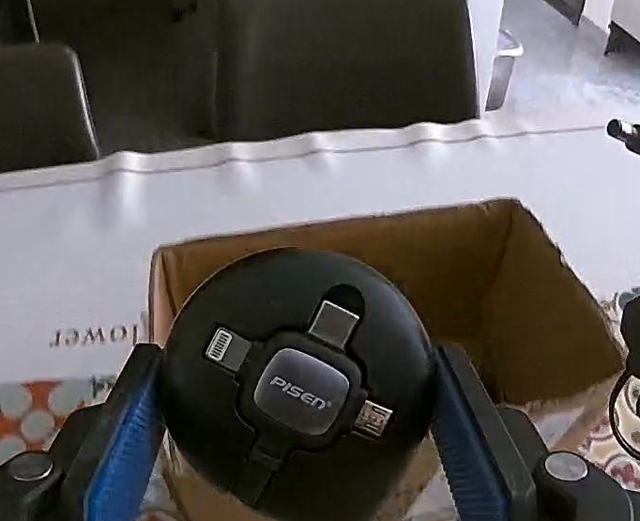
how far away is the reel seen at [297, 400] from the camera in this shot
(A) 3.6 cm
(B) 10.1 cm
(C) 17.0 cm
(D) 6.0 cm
B
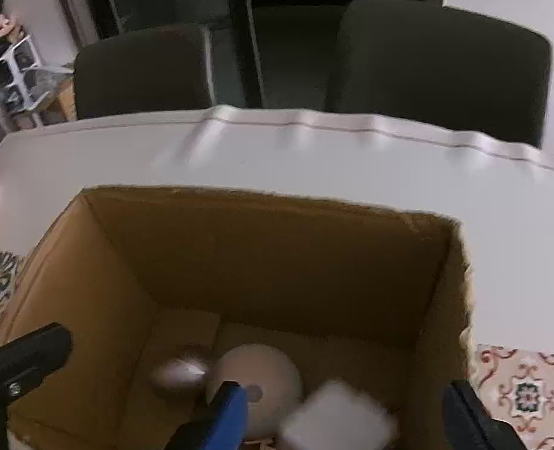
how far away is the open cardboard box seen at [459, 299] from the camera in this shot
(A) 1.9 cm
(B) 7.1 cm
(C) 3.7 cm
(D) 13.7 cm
D
